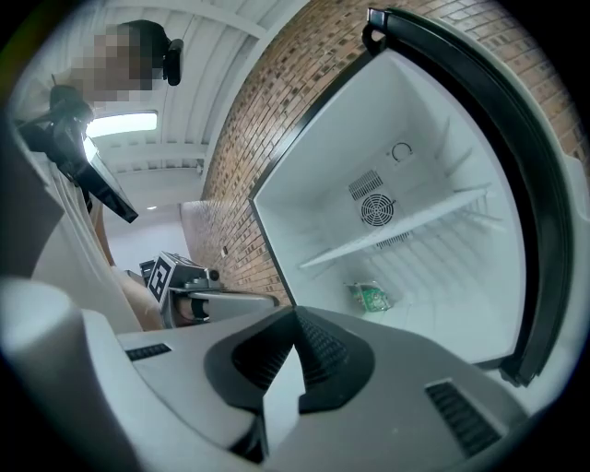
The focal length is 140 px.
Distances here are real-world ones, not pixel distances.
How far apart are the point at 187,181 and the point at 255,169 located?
5.483ft

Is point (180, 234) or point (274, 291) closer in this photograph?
point (274, 291)

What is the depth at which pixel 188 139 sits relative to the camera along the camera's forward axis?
1.259m

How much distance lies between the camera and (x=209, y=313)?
13.6cm

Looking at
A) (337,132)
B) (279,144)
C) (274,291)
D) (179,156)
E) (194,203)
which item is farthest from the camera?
(194,203)

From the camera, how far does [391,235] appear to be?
0.171 metres

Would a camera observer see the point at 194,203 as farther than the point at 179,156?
Yes

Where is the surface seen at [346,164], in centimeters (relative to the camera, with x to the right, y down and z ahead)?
(13.1, -17.4, 31.2)

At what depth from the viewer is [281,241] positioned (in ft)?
1.088

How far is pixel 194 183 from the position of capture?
71.34 inches

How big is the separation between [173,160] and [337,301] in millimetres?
2463

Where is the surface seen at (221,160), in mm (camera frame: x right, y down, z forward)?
(-720, -744, 1218)

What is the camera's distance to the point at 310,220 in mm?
409

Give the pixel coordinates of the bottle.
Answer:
[371,297]

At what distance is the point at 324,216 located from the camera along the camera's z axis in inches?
16.84

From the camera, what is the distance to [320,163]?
10.82 inches

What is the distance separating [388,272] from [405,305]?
4.00 inches

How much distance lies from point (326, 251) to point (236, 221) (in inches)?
40.01
